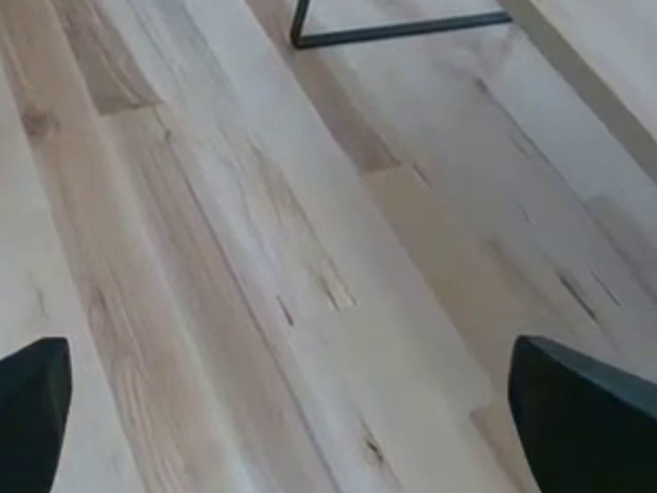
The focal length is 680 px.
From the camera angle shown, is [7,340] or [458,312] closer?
[7,340]

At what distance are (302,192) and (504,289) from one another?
0.402ft

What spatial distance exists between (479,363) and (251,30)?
0.268 m

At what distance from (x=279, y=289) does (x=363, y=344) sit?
1.97 inches

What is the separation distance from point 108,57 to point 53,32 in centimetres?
4.1

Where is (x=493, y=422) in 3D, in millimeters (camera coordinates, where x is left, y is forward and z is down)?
(-77, 337, 84)

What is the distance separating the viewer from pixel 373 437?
316mm

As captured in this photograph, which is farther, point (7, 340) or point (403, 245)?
point (403, 245)

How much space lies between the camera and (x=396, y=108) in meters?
0.456

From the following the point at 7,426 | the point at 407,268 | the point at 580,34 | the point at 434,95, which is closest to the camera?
the point at 7,426

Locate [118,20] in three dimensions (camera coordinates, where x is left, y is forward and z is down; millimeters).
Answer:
(140, 439, -151)

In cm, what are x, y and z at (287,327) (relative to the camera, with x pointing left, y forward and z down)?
(2.1, 33.6, 4.0)

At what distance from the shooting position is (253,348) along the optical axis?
1.066 feet

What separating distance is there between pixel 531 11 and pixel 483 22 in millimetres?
269

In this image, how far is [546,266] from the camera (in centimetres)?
40.6

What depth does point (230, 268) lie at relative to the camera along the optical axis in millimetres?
348

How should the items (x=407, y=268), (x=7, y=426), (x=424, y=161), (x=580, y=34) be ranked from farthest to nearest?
(x=424, y=161)
(x=407, y=268)
(x=580, y=34)
(x=7, y=426)

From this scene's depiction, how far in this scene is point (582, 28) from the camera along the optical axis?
279 mm

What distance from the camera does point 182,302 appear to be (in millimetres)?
329

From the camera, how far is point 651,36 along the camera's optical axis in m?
0.288

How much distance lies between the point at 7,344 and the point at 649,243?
36.9 centimetres

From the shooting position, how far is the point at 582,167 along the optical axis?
0.465 m

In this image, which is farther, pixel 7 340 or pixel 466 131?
pixel 466 131
